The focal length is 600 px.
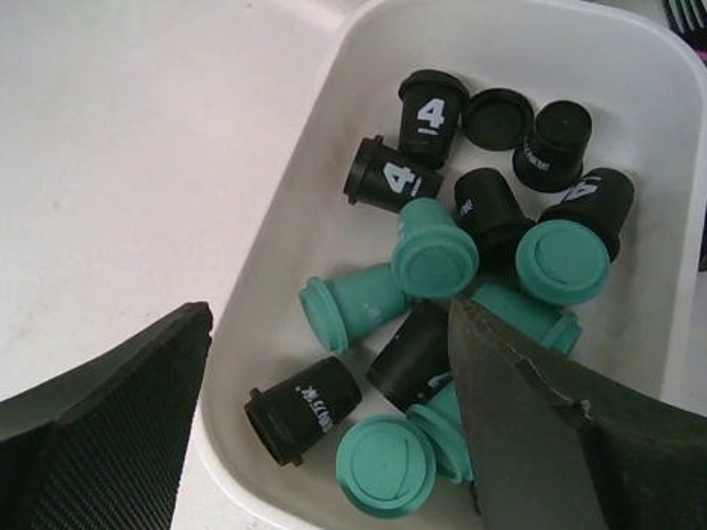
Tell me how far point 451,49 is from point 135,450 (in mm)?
257

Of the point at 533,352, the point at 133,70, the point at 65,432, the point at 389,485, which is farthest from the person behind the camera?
the point at 133,70

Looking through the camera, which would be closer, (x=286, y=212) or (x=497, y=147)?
(x=286, y=212)

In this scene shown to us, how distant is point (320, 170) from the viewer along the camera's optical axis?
27.9 cm

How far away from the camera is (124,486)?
9.4 centimetres

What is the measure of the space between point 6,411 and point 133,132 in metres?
0.28

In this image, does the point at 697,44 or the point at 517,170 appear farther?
the point at 697,44

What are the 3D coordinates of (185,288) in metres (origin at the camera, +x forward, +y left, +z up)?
(0.296, 0.084, -0.012)

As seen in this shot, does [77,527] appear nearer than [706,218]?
Yes

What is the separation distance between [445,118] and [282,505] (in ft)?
0.61

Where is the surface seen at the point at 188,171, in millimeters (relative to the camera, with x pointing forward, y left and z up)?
(322, 91, 51)

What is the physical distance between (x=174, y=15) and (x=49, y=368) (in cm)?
22.7

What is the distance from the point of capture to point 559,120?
270 mm

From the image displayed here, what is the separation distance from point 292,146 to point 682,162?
0.514 ft

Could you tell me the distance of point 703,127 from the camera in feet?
0.76

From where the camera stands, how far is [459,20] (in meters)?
0.28

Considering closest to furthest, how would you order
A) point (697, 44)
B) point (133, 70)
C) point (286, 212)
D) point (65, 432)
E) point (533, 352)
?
point (65, 432), point (533, 352), point (286, 212), point (697, 44), point (133, 70)

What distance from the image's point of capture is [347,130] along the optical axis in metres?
0.30

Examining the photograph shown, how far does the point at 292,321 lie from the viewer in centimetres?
27.6

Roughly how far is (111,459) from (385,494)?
141mm

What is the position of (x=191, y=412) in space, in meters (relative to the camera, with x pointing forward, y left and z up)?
(0.136, 0.037, -0.034)

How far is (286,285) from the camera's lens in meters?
0.27

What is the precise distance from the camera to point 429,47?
29.7 centimetres
